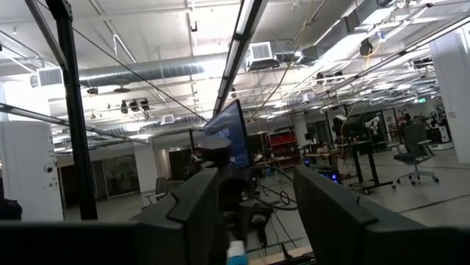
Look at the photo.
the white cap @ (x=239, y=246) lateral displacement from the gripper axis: 0.4 cm to the left
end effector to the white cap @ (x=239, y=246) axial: 20.2 cm
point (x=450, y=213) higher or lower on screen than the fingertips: lower
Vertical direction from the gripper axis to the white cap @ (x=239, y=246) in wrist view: down
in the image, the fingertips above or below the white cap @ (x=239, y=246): above
